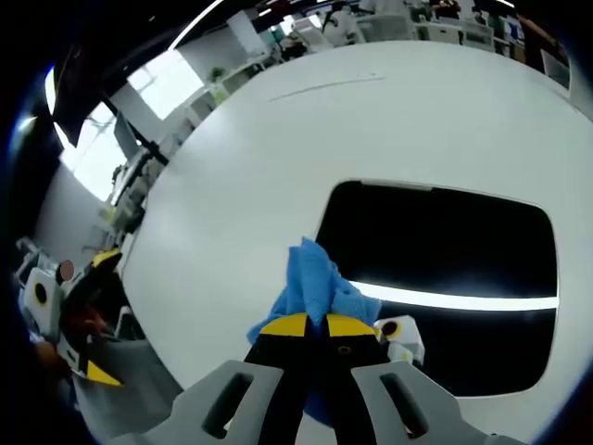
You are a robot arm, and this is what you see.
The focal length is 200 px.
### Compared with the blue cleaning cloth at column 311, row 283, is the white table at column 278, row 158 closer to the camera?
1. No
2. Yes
1

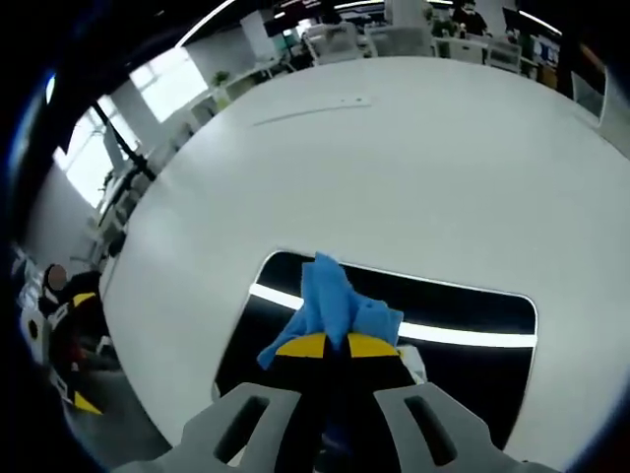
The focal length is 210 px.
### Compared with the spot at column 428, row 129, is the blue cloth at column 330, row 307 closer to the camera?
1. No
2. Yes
2

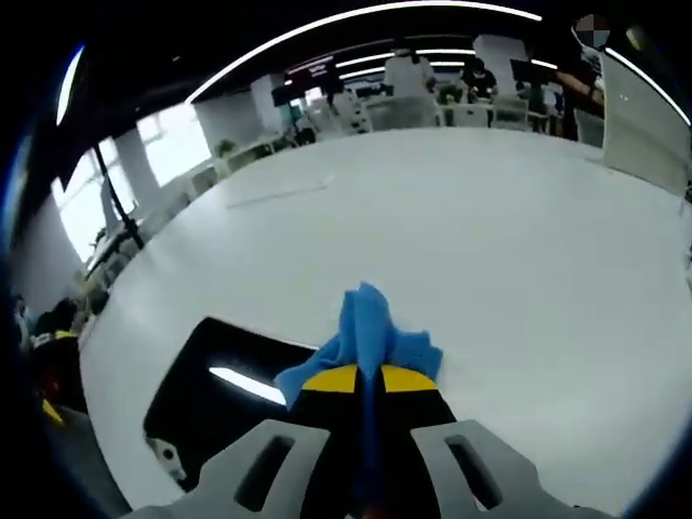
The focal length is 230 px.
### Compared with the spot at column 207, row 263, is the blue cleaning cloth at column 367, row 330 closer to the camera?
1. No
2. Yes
2

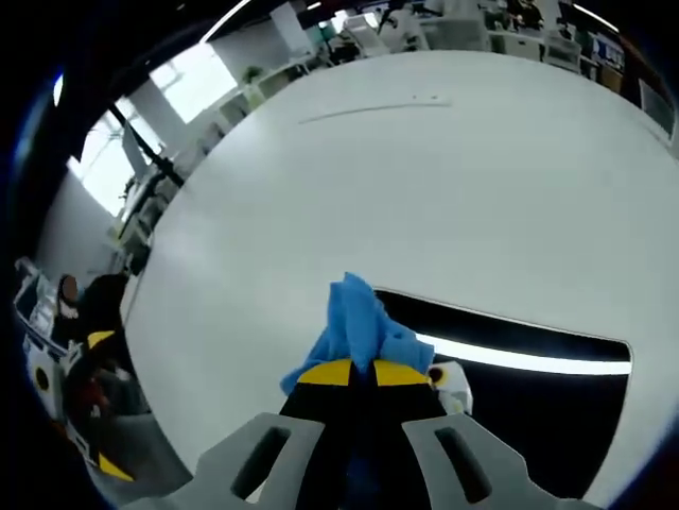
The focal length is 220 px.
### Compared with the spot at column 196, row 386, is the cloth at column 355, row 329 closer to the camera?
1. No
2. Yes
2

